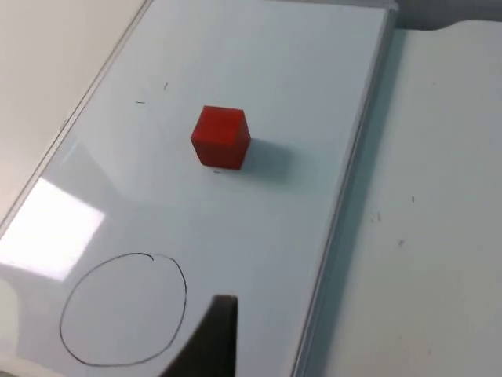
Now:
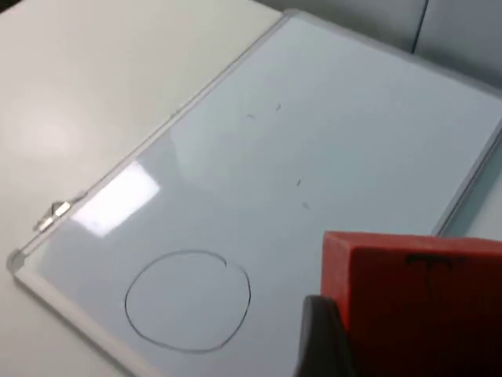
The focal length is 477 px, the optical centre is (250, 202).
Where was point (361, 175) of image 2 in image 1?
[264, 124]
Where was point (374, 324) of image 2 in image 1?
moved
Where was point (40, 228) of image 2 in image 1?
out of view
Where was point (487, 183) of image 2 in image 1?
[387, 91]
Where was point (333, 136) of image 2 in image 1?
[228, 96]
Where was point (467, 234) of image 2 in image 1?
[380, 145]
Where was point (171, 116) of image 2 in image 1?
[62, 131]
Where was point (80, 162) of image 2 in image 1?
out of view
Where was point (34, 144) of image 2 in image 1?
out of view
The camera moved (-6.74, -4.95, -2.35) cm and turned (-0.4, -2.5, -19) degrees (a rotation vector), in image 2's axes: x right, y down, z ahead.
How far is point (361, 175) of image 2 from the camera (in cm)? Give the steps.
Match in image 1: (264, 124)
Lens distortion: small
Corrected for the turn = (264, 124) rotated by (0.4, 2.5, 19) degrees = (310, 133)
Disparity in x = 310 - 361 = -51 px
Pixels from centre = 310 - 250 = 60 px
Depth = (focal length · move right - pixels from centre · move ahead) / disparity = (477 · (-6.74) - 60 · (-2.35)) / (-51) = (-3214.98 - (-141)) / (-51) = -3073.98 / (-51) = 60.3 cm
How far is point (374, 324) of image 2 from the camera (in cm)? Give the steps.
Match in image 1: it moved, so can't triangulate
Depth by eye ≈ 10.1 cm
